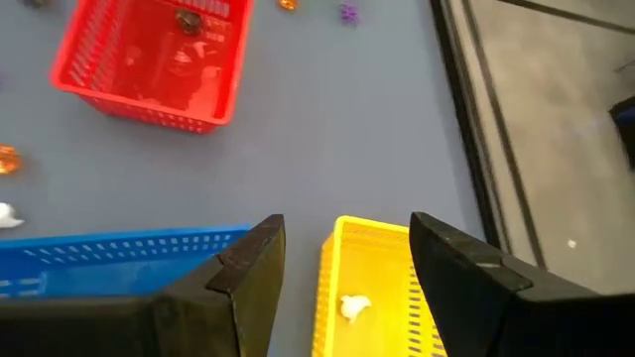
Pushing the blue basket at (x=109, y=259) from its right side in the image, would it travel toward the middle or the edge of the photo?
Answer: the edge
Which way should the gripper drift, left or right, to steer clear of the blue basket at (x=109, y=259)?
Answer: right
